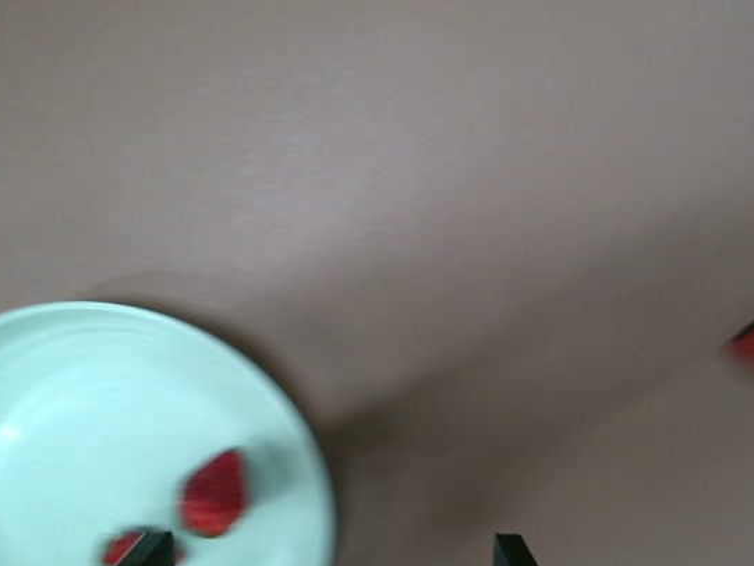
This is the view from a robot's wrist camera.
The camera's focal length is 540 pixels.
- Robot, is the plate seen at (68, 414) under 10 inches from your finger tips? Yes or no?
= yes
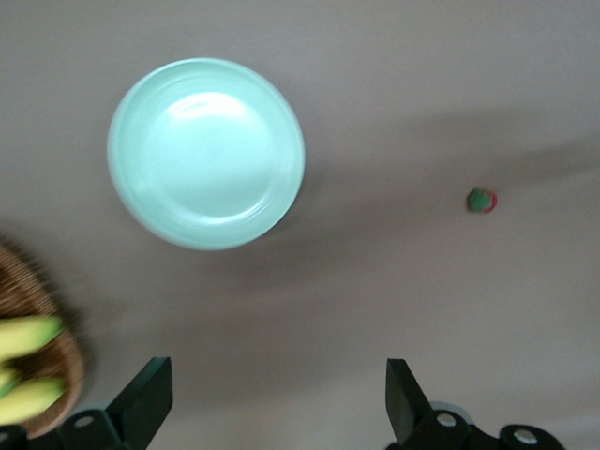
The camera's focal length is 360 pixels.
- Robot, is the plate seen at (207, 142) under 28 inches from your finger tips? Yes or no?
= yes
